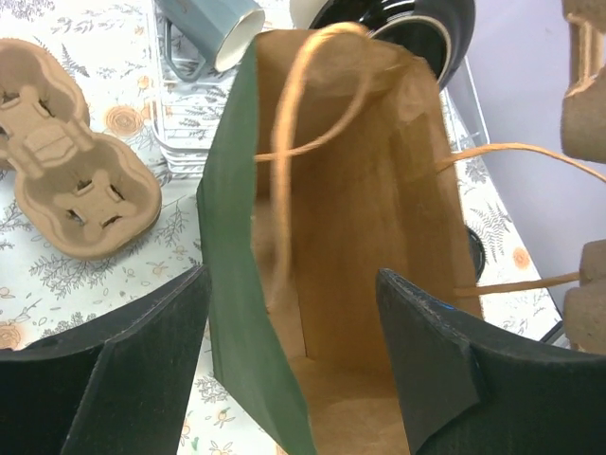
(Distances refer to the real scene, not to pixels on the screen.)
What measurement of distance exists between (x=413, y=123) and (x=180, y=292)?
0.196 meters

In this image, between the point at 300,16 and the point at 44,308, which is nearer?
the point at 44,308

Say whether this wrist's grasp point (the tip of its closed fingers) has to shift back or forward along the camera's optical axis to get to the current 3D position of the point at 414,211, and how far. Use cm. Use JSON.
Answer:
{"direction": "forward", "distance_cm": 10.2}

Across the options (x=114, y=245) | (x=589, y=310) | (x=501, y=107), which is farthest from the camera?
(x=501, y=107)

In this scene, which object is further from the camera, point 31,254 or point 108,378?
point 31,254

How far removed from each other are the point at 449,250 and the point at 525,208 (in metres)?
0.515

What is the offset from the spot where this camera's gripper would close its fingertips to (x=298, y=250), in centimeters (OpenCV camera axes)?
(0.5, 0.5, 28.1)

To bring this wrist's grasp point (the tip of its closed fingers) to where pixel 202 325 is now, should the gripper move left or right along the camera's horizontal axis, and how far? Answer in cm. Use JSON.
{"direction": "left", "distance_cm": 3.3}

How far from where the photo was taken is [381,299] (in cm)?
13.9

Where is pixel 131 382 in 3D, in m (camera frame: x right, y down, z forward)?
(-0.035, 0.032, 0.079)

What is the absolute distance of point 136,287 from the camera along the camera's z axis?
38.8 cm

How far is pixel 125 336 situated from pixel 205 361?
346 millimetres

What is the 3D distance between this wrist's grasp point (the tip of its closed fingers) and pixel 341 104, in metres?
0.165

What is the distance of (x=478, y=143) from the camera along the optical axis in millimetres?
633

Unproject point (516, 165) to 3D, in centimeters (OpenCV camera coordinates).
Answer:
(37.4, -11.1, 62.3)

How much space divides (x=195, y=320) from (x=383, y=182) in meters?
0.194

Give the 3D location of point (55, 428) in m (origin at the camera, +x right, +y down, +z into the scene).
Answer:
(-0.038, 0.031, 0.058)

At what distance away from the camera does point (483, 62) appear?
60.2cm

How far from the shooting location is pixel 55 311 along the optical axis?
357 millimetres

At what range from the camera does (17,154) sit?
317 mm

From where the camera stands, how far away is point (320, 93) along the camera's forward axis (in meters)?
0.251

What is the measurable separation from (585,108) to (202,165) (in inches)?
15.51

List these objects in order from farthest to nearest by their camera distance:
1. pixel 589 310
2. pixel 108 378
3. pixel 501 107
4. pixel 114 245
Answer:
pixel 501 107 > pixel 114 245 > pixel 589 310 > pixel 108 378

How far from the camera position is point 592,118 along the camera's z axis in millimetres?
104

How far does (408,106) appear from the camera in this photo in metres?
0.247

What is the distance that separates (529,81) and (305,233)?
441 millimetres

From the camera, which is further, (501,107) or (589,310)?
(501,107)
